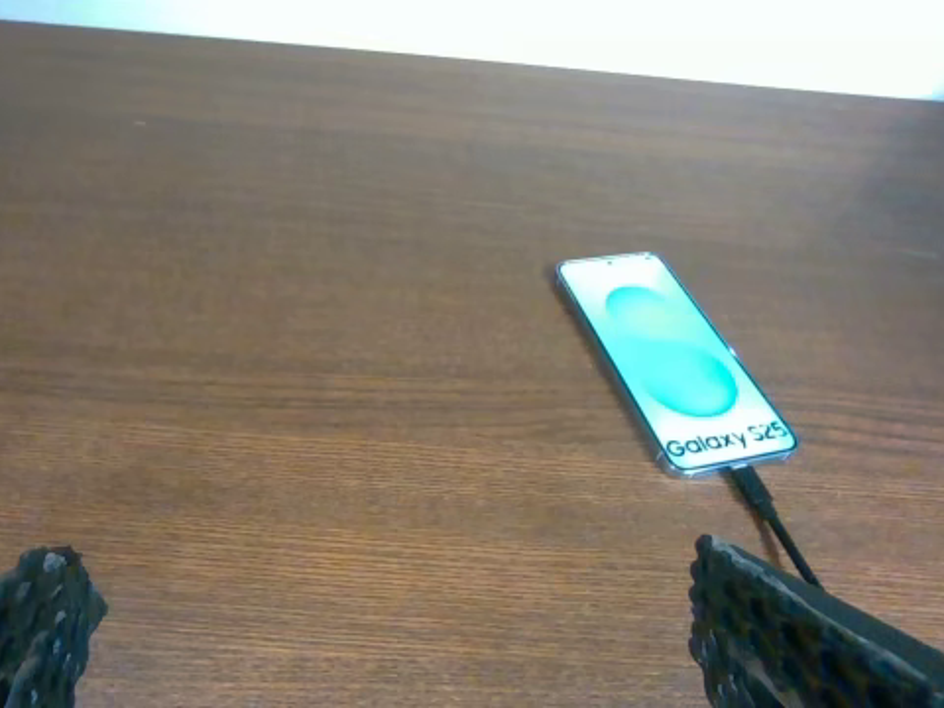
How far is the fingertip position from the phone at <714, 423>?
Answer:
10.4 in
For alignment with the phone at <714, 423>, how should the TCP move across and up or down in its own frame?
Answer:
right 6.1 in, down 3.7 in
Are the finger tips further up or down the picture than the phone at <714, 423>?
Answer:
down
